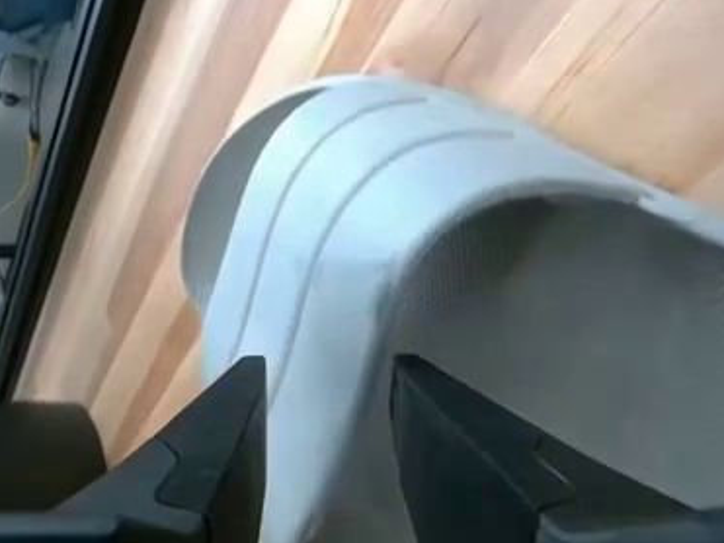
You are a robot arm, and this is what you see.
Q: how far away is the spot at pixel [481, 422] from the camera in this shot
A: The camera is 8.1 cm from the spot at pixel [481, 422].
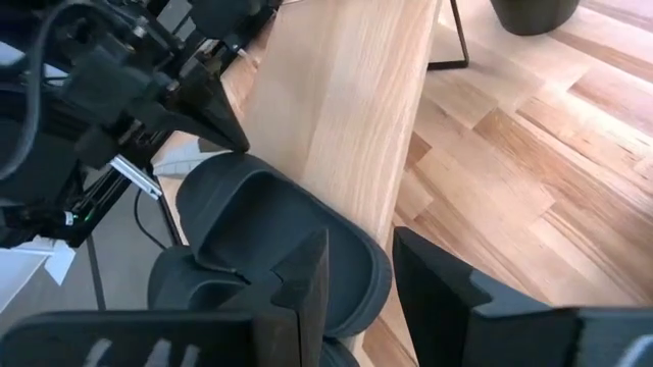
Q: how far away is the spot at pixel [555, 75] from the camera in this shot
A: The camera is 36.3 cm from the spot at pixel [555, 75].
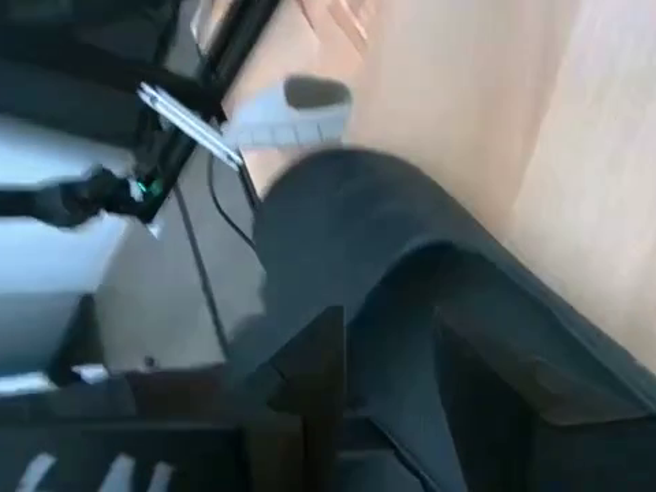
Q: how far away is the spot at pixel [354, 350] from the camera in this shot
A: The camera is 17.9 cm from the spot at pixel [354, 350].
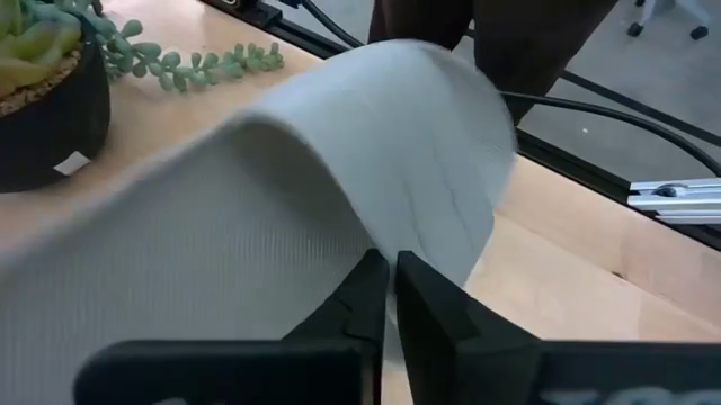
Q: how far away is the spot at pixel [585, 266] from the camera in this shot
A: The camera is 20.2 cm from the spot at pixel [585, 266].
